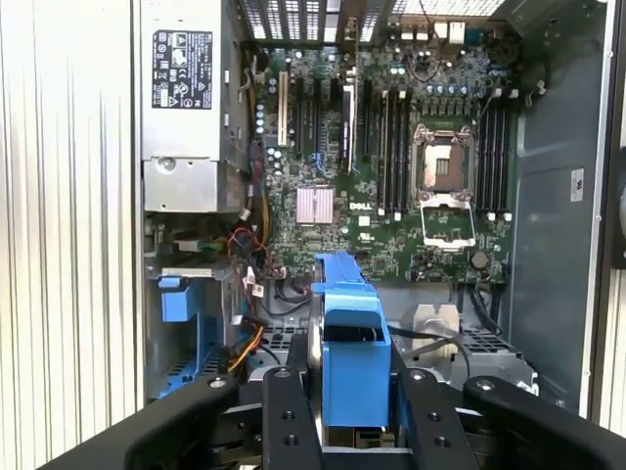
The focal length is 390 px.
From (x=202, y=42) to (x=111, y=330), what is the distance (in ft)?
1.265

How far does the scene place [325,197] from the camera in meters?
0.470

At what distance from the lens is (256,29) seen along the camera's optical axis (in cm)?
43.2

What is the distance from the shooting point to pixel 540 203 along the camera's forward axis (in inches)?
16.82

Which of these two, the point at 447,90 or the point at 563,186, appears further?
the point at 447,90

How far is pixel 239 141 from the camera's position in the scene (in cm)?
40.6

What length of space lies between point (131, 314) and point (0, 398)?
1.148ft

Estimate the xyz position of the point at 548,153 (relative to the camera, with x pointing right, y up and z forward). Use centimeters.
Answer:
(25.5, 9.4, 41.6)

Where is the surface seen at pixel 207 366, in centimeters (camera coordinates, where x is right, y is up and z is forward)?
(-11.1, -13.3, 40.4)

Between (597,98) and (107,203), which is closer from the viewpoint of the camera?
(597,98)

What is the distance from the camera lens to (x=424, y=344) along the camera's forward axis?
0.405 meters

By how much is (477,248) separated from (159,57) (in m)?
0.408

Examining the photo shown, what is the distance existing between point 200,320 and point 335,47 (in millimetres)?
353

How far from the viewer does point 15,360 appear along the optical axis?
511 mm

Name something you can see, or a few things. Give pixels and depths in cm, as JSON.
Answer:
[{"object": "motherboard", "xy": [391, 176], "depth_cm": 47.2}]

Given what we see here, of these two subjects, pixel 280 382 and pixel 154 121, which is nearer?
pixel 280 382

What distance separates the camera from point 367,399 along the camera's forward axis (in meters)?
0.121

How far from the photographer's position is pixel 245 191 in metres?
0.463
